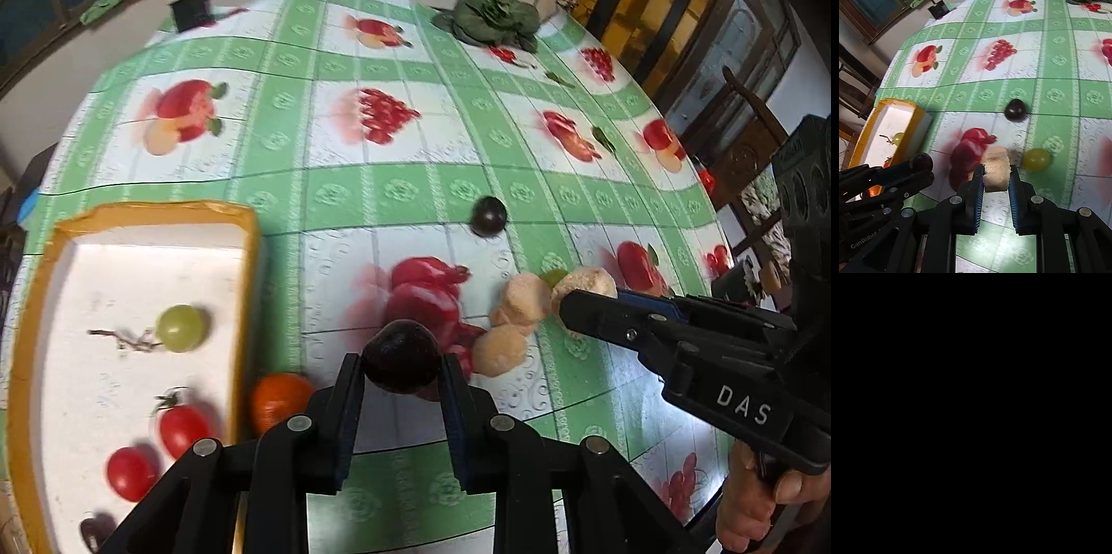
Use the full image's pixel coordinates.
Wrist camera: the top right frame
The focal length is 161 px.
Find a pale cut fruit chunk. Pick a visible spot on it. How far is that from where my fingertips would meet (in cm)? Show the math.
Where the fingertips would meet: at (995, 172), depth ≈ 12.9 cm
Pale cut fruit chunk: at (997, 172), depth ≈ 11.0 cm
Ahead = object depth − fingertip depth = 11.0 − 12.9 = -1.9 cm
Right of the fingertips ≈ 0.1 cm
Down from the fingertips ≈ -0.5 cm
Total distance = √(ahead² + right² + down²) = √((-1.9)² + 0.1² + (-0.5)²) = 2.0 cm
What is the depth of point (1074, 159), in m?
0.15
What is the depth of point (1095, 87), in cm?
17.6
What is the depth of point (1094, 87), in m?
0.18
